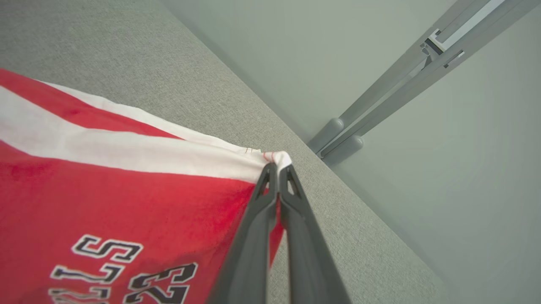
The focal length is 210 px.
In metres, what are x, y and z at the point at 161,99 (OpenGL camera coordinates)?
(-0.121, 0.058, -0.232)

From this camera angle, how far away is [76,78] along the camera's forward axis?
0.203m

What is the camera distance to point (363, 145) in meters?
0.552

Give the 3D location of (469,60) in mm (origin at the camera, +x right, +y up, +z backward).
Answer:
(339, 155, -338)

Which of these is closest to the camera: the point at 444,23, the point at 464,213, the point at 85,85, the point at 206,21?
the point at 85,85

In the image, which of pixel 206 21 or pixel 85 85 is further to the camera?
pixel 206 21

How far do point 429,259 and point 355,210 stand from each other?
21.34 inches

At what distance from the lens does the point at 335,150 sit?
613mm

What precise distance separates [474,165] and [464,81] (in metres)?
0.180

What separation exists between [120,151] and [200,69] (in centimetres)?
18.2

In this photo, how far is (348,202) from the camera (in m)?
0.280

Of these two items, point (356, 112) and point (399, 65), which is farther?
point (356, 112)

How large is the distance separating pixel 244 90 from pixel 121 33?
0.562 feet

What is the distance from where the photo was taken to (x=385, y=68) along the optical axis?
42.2 cm

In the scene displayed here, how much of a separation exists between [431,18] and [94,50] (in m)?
0.496

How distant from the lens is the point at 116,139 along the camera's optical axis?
15.0cm

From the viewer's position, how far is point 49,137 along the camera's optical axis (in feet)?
0.448

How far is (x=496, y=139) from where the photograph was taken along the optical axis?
1.213ft

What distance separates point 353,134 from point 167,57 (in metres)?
0.465

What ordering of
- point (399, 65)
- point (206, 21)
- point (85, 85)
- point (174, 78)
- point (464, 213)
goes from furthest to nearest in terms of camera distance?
point (206, 21), point (464, 213), point (399, 65), point (174, 78), point (85, 85)

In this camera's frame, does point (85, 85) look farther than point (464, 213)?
No

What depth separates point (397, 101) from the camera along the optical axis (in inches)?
17.47

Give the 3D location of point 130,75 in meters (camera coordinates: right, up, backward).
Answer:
(-0.157, 0.086, -0.231)
